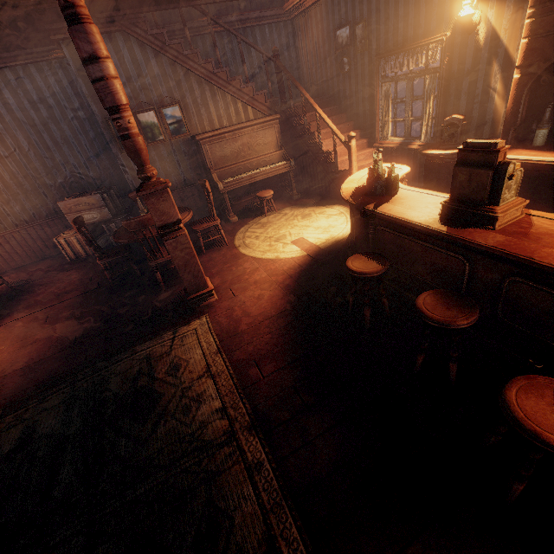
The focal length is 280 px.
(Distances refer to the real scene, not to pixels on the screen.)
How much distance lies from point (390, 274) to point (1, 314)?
6514 mm

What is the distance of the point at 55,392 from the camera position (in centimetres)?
303

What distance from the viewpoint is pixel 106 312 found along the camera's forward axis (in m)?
4.26

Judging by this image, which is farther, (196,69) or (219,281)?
(196,69)

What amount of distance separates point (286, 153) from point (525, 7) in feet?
14.1

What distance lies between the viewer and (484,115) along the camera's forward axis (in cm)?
427

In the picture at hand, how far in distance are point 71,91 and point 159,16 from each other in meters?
2.55

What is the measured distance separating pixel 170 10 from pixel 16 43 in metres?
3.11

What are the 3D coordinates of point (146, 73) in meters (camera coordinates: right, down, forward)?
(-2.58, -4.04, 5.49)

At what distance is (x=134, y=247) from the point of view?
6395 millimetres

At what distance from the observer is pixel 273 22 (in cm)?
709

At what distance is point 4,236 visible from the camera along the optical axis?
657cm

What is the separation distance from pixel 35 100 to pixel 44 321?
4907 mm

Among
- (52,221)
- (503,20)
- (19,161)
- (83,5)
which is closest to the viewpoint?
(83,5)

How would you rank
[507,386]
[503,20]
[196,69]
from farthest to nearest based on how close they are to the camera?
[196,69] → [503,20] → [507,386]

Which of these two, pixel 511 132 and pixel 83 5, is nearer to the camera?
pixel 83 5

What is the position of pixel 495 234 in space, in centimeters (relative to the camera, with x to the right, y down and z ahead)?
(167, -33, 212)

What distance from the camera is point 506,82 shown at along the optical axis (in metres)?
3.87

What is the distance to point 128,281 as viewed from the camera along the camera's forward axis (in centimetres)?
498

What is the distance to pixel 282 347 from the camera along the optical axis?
9.62ft

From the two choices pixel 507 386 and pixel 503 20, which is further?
pixel 503 20

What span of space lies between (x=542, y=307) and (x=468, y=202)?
0.95 m

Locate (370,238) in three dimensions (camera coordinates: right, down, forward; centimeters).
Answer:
(112, -46, 330)
